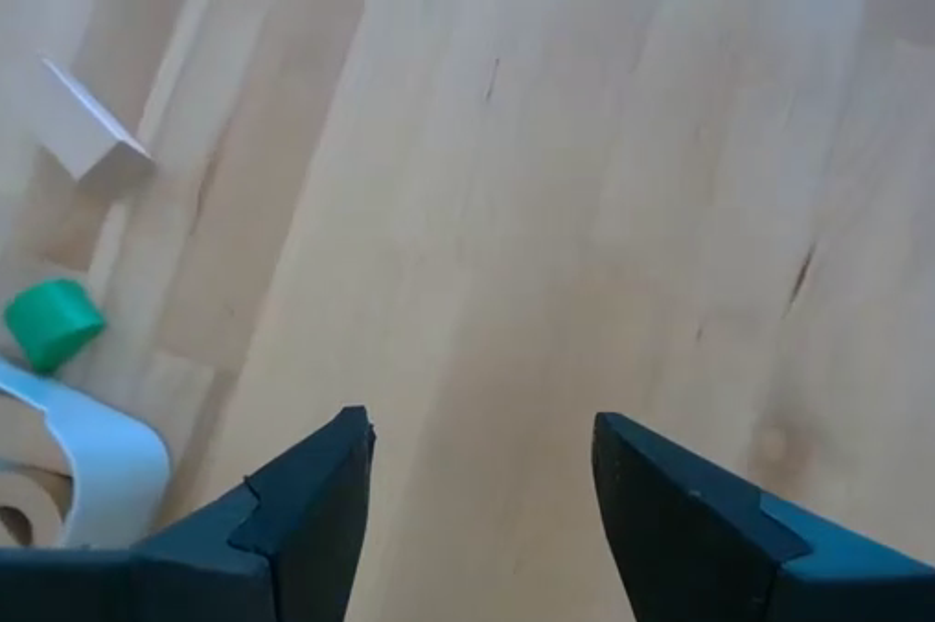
[request] Of the gripper's right or left sides in the wrist camera view, which one lacks the green block seen at (52, 319)?
[reply] right
[request] To drop the green block seen at (52, 319) out of the shot soonest, which way should the camera pan, right or left?
[reply] right
[request] For a loop over y counting up from 0 in top-left-origin pixel coordinates, which is reached first, the wood block seen at (81, 135) or the green block seen at (52, 319)?
[reply] the wood block
[request] If one arm comes in from the left edge of the photo and another from the right, which arm is nearer to the wood block seen at (81, 135), right or left?
[reply] left
